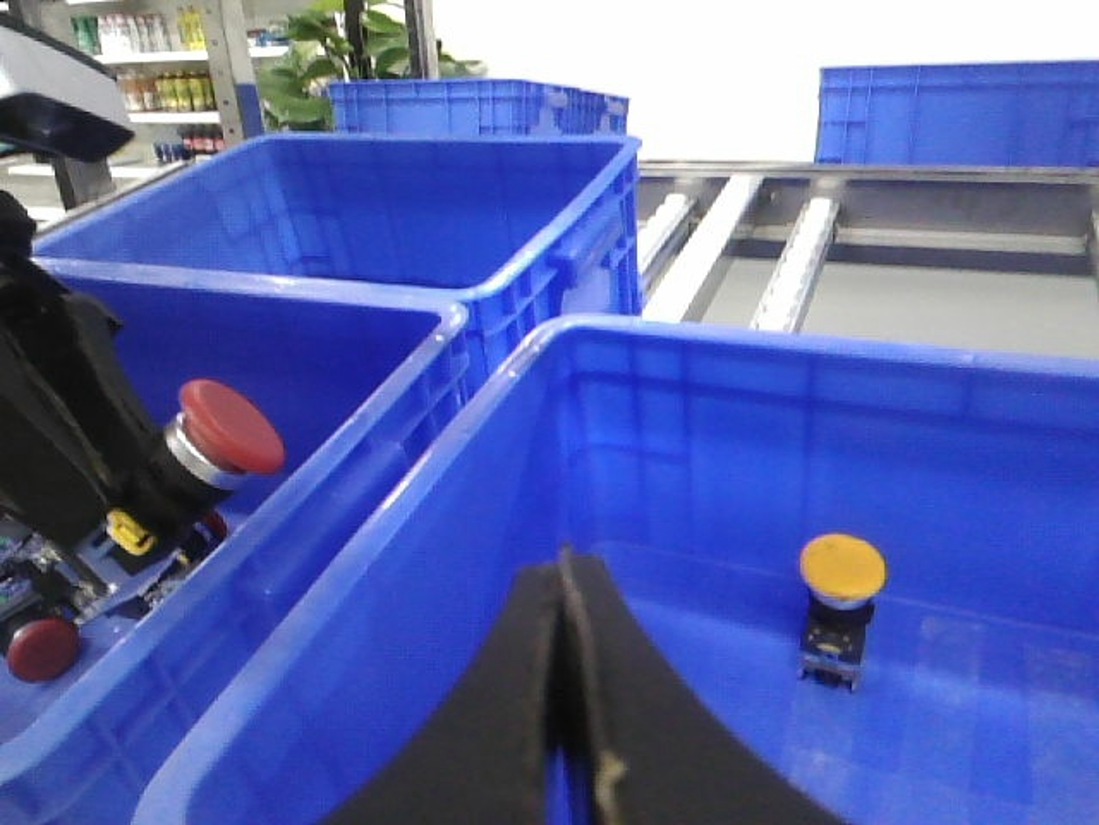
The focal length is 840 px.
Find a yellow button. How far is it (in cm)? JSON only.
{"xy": [842, 566], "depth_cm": 39.8}
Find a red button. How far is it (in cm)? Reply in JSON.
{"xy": [227, 425], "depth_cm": 25.0}
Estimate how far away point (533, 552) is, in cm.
46.1
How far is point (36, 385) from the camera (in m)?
0.245
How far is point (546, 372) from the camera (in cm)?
44.8
